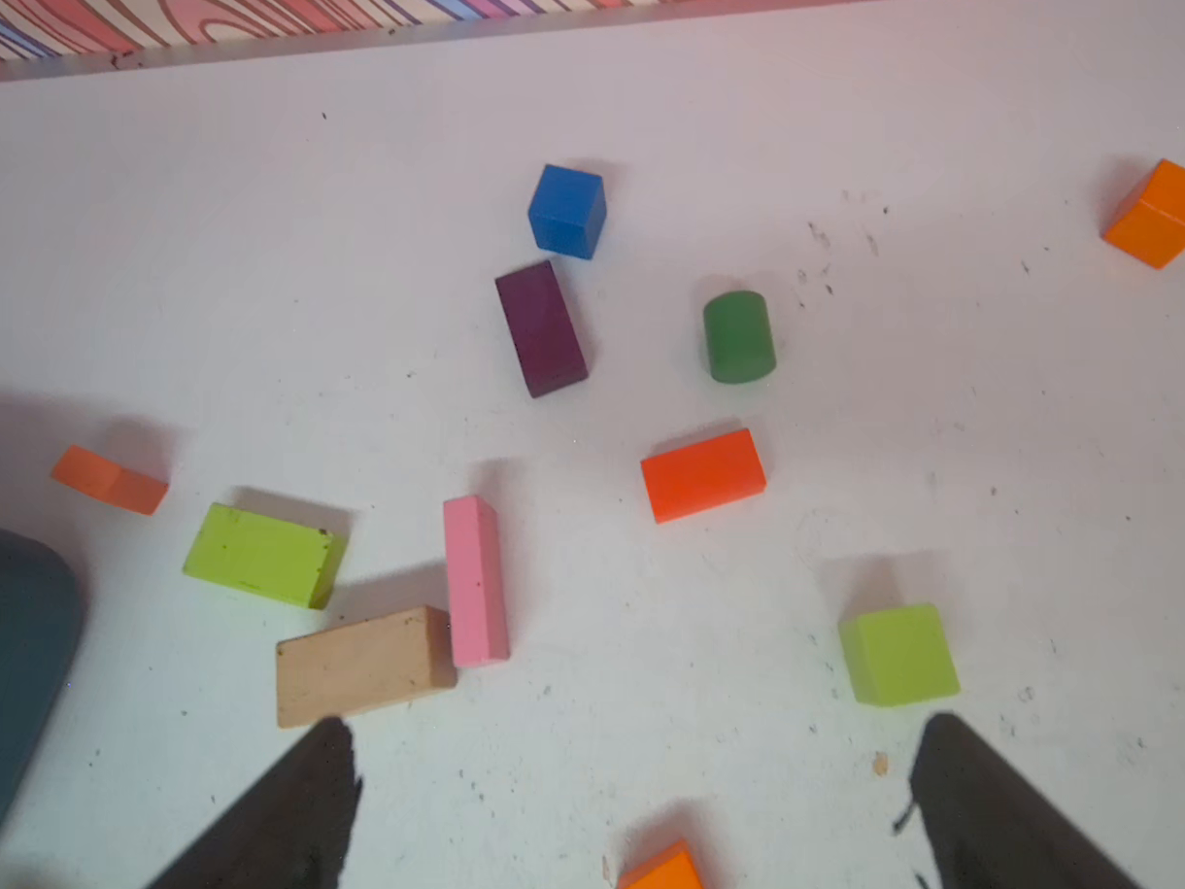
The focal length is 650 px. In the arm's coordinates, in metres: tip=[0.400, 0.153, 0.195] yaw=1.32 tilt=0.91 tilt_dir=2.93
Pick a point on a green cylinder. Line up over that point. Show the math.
Green cylinder: pixel (739, 340)
Spot straight below the gripper: (660, 729)
Gap right in the picture ≈ 0.037 m
Gap up in the picture ≈ 0.148 m
Picture right, in the arm's axes = (cos(yaw), sin(yaw)) = (cos(1.32), sin(1.32)) = (0.248, 0.969)
Picture up, in the arm's axes = (-sin(yaw), cos(yaw)) = (-0.969, 0.248)
Move = gap right · picture right + gap up · picture up = 0.037 · (0.248, 0.969) + 0.148 · (-0.969, 0.248) = (-0.134, 0.073) m
New position = tip + move = (0.400, 0.153) + (-0.134, 0.073) = (0.266, 0.226) m
Distance to move = √((-0.134)² + 0.073²) = 0.153 m
Lined up before the move (within 0.02 m)? 0.153 ≥ 0.02, so no
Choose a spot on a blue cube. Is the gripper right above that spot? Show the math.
Blue cube: pixel (571, 198)
Spot straight below the gripper: (660, 729)
Gap right in the picture ≈ -0.042 m
Gap up in the picture ≈ 0.220 m
Picture right, in the arm's axes = (cos(yaw), sin(yaw)) = (cos(1.32), sin(1.32)) = (0.248, 0.969)
Picture up, in the arm's axes = (-sin(yaw), cos(yaw)) = (-0.969, 0.248)
Move = gap right · picture right + gap up · picture up = -0.042 · (0.248, 0.969) + 0.220 · (-0.969, 0.248) = (-0.224, 0.014) m
New position = tip + move = (0.400, 0.153) + (-0.224, 0.014) = (0.176, 0.167) m
Distance to move = √((-0.224)² + 0.014²) = 0.224 m
Lined up (within 0.02 m)? 0.224 ≥ 0.02, so no
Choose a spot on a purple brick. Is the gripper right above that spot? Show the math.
Purple brick: pixel (545, 340)
Spot straight below the gripper: (660, 729)
Gap right in the picture ≈ -0.053 m
Gap up in the picture ≈ 0.155 m
Picture right, in the arm's axes = (cos(yaw), sin(yaw)) = (cos(1.32), sin(1.32)) = (0.248, 0.969)
Picture up, in the arm's axes = (-sin(yaw), cos(yaw)) = (-0.969, 0.248)
Move = gap right · picture right + gap up · picture up = -0.053 · (0.248, 0.969) + 0.155 · (-0.969, 0.248) = (-0.163, -0.013) m
New position = tip + move = (0.400, 0.153) + (-0.163, -0.013) = (0.237, 0.140) m
Distance to move = √((-0.163)² + (-0.013)²) = 0.164 m
Lined up (within 0.02 m)? 0.164 ≥ 0.02, so no
